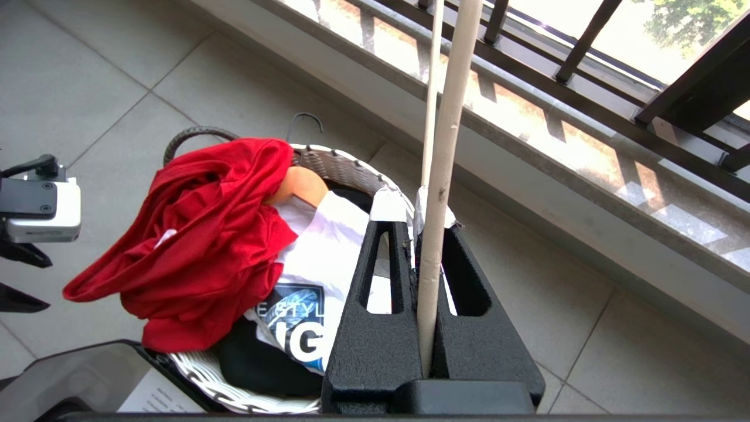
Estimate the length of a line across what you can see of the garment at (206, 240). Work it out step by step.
True size ≈ 26.6 cm
Endpoints: (145, 318), (285, 142)
Size in the image = √((285 − 145)² + (318 − 142)²) = 225 px
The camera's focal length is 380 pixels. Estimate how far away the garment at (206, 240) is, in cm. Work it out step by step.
Distance = focal length × true size ÷ size in the image = 380 × 26.6 ÷ 225 = 44.9 cm
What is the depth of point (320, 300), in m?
0.47
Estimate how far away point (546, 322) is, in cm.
77.4
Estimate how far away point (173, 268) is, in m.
0.42
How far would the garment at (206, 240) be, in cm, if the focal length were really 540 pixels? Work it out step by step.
Distance = focal length × true size ÷ size in the image = 540 × 26.6 ÷ 225 = 63.8 cm
